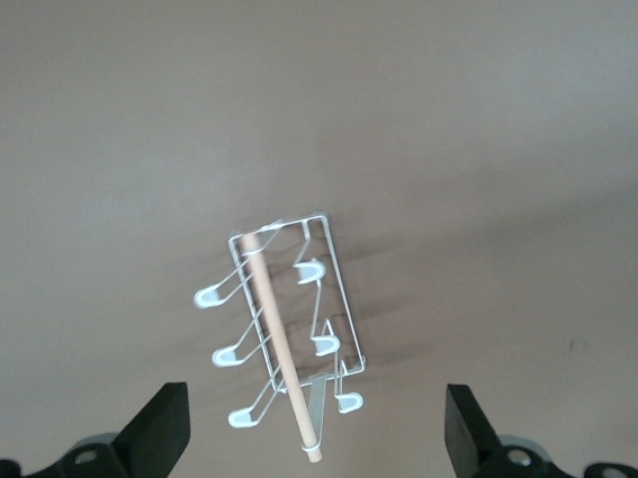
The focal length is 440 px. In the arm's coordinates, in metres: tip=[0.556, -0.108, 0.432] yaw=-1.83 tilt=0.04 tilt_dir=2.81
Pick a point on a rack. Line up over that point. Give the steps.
Rack: at (326, 339)
Going straight down, the gripper lands at: (338, 251)
Offset right in the picture ≈ -0.010 m
Offset up in the picture ≈ -0.068 m
Picture right, in the arm's axes = (cos(yaw), sin(yaw)) = (cos(-1.83), sin(-1.83)) = (-0.256, -0.967)
Picture up, in the arm's axes = (-sin(yaw), cos(yaw)) = (0.967, -0.256)
Move = offset right × picture right + offset up × picture up = -0.010 × (-0.256, -0.967) + (-0.068) × (0.967, -0.256) = (-0.063, 0.027) m
New position = tip + move = (0.556, -0.108) + (-0.063, 0.027) = (0.493, -0.081) m
Length of the move = √((-0.063)² + 0.027²) = 0.069 m
Already lined up (within 0.02 m)? 0.069 ≥ 0.02, so no
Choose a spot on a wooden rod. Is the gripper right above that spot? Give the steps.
Wooden rod: at (259, 280)
Going straight down, the gripper lands at: (338, 251)
Offset right in the picture ≈ -0.072 m
Offset up in the picture ≈ -0.002 m
Picture right, in the arm's axes = (cos(yaw), sin(yaw)) = (cos(-1.83), sin(-1.83)) = (-0.256, -0.967)
Picture up, in the arm's axes = (-sin(yaw), cos(yaw)) = (0.967, -0.256)
Move = offset right × picture right + offset up × picture up = -0.072 × (-0.256, -0.967) + (-0.002) × (0.967, -0.256) = (0.016, 0.070) m
New position = tip + move = (0.556, -0.108) + (0.016, 0.070) = (0.572, -0.038) m
Length of the move = √(0.016² + 0.070²) = 0.072 m
Lined up (within 0.02 m)? 0.072 ≥ 0.02, so no
